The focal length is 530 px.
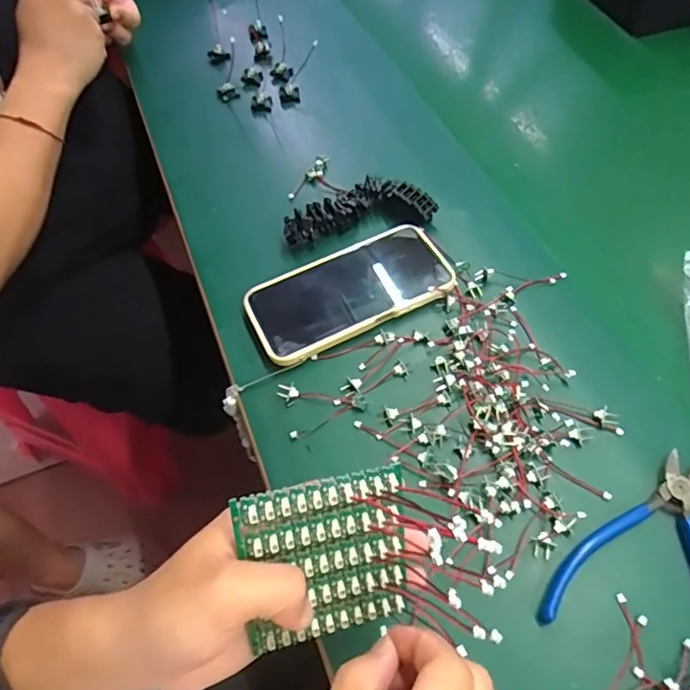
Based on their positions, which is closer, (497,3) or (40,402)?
(497,3)

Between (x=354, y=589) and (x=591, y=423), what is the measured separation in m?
0.22

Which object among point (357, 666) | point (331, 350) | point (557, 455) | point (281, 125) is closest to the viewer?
point (357, 666)

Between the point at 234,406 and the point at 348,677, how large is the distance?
0.775 feet

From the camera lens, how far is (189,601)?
0.23m

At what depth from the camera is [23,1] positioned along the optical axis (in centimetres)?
51.2

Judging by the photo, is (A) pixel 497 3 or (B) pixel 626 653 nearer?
(B) pixel 626 653

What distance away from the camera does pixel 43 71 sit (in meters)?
0.52

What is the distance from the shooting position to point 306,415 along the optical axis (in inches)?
15.99

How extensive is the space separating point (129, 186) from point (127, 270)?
0.10 meters

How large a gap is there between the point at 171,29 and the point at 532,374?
0.61 meters

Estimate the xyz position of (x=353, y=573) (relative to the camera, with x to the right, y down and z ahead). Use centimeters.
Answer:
(0.4, 11.6, 27.0)

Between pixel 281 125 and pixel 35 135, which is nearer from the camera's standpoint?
pixel 35 135

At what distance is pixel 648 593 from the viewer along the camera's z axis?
13.11 inches

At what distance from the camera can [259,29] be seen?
68.3 cm

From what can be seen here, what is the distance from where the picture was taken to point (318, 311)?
439 millimetres

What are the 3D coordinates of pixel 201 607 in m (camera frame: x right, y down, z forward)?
(-0.061, 0.111, 0.226)

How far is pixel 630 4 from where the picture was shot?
2.183 ft

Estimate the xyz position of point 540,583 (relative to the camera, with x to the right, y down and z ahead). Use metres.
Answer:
(0.124, 0.151, 0.339)

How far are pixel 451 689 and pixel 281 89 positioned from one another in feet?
2.00

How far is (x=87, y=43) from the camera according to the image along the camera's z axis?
548 millimetres

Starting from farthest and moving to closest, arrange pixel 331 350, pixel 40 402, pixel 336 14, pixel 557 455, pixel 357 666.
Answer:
pixel 40 402, pixel 336 14, pixel 331 350, pixel 557 455, pixel 357 666

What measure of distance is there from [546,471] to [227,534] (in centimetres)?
22.6
